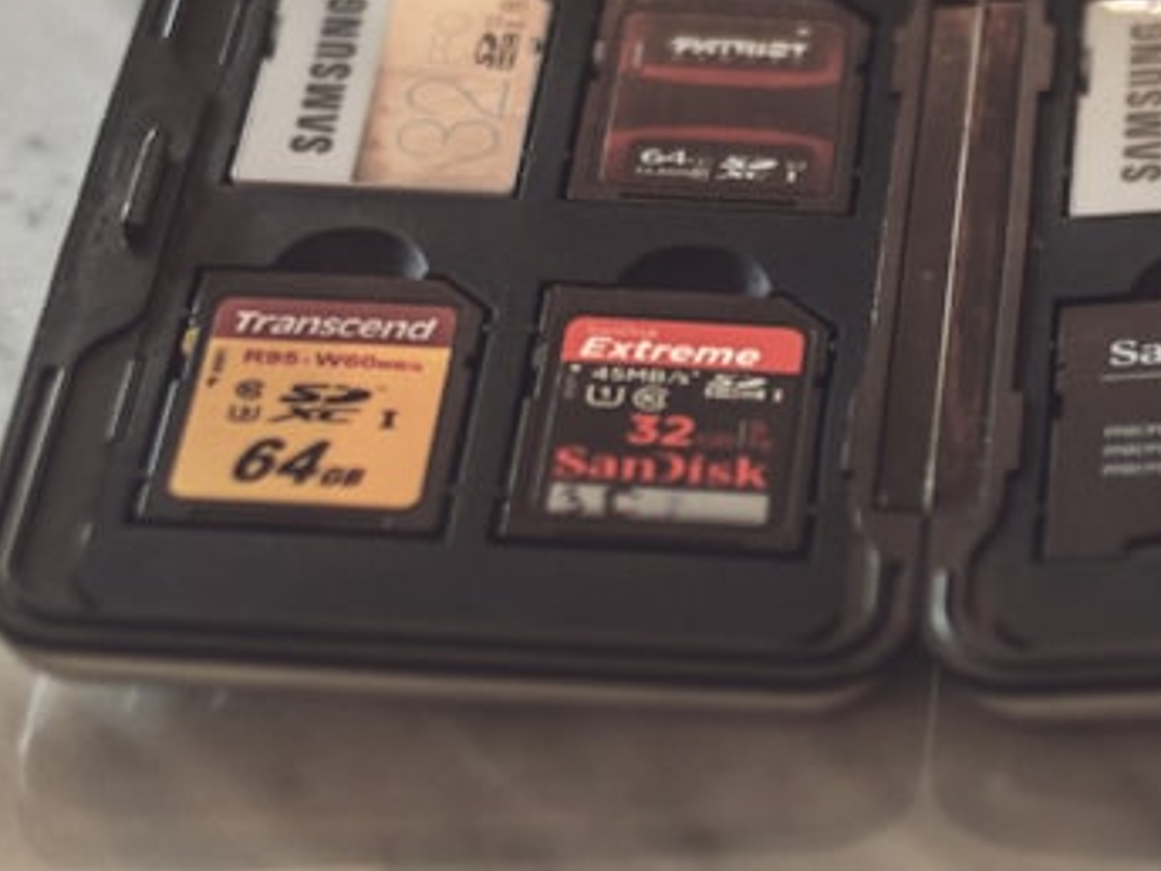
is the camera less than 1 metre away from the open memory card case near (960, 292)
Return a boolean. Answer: True
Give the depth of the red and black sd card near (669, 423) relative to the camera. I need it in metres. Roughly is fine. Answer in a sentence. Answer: The depth of the red and black sd card near (669, 423) is 0.41 metres.
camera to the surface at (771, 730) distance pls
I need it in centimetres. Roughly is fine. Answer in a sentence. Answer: From the viewpoint of this photo, the surface at (771, 730) is 40 centimetres away.
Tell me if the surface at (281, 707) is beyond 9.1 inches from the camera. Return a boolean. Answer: True
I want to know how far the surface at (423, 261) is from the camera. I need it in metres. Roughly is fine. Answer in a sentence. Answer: The distance from the camera to the surface at (423, 261) is 0.42 metres.
